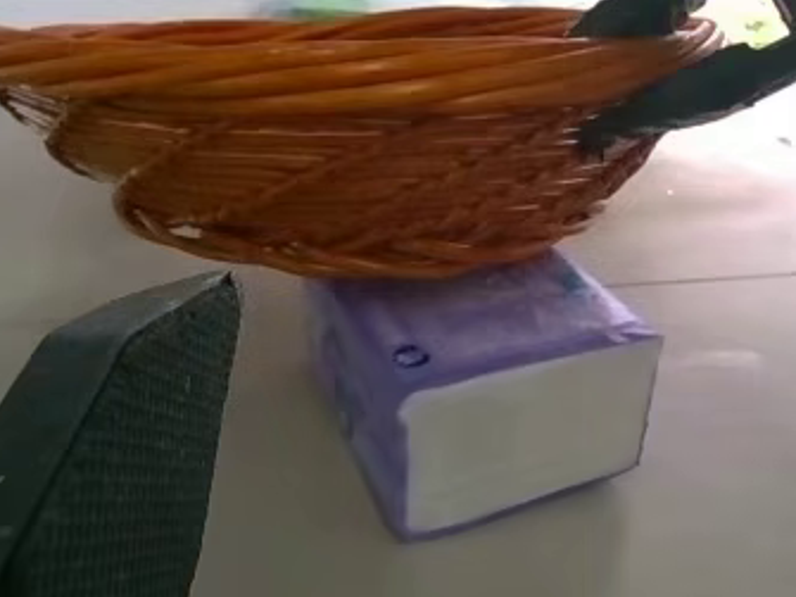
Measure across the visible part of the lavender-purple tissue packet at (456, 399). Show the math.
Physical size: about 10.6 cm
Opposite edges: (337, 413), (654, 376)
Apparent size = sqrt((654 - 337)^2 + (413 - 376)^2) = 319 px
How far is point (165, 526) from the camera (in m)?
0.079
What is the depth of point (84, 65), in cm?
23.8
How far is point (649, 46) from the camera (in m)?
0.274
